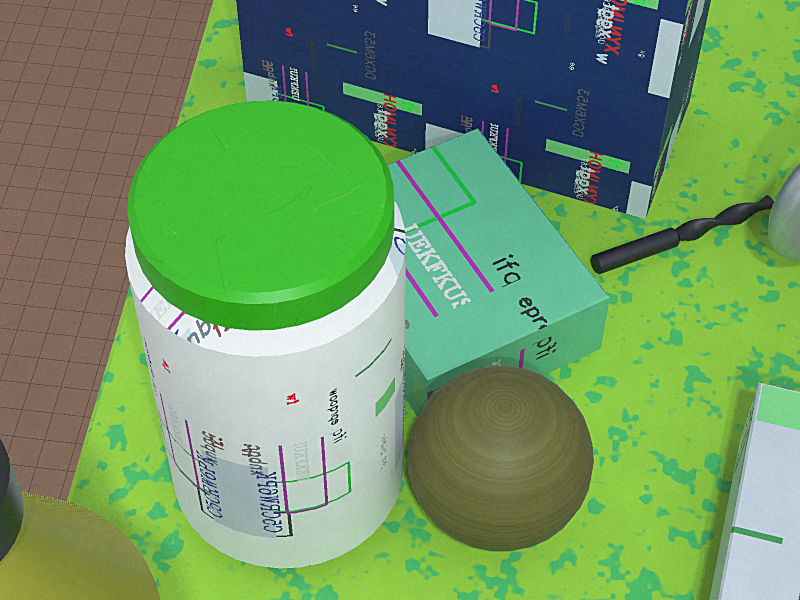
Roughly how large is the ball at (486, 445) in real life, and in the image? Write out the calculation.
True span: about 5.5 cm
Edge pixels: (434, 393), (566, 524)
Span in pixels = sqrt((566 - 434)^2 + (524 - 393)^2) = 186 px
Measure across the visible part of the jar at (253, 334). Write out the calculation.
True span: about 7.1 cm
Edge pixels: (141, 334), (404, 334)
Span in pixels = 404 - 141 = 263 px
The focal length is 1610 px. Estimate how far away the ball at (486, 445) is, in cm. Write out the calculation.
Distance = focal length * true span / span in pixels = 1610 * 5.5 / 186 = 47.6 cm
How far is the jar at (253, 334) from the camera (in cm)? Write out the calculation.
Distance = focal length * true span / span in pixels = 1610 * 7.1 / 263 = 43.5 cm
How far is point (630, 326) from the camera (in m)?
0.56
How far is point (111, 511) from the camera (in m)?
0.52
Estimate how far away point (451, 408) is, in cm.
47.7
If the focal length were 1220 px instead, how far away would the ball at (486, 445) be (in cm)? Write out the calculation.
Distance = focal length * true span / span in pixels = 1220 * 5.5 / 186 = 36.1 cm
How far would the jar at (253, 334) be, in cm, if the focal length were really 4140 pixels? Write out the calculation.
Distance = focal length * true span / span in pixels = 4140 * 7.1 / 263 = 111.8 cm
